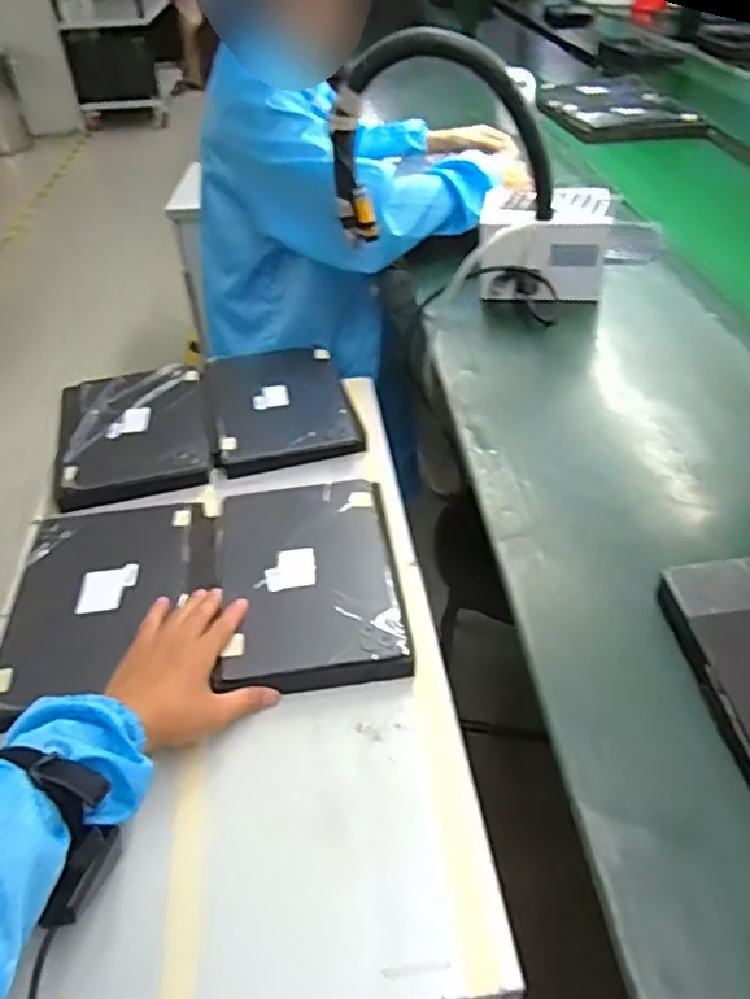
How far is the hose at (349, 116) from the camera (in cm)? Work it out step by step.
Edges: (331, 139), (543, 139)
Actual size ≈ 26.0 cm
Apparent size = 543 − 331 = 212 px
Focal length ≈ 730 px
Distance from the camera = focal length × actual size / apparent size = 730 × 26.0 / 212 = 89.5 cm
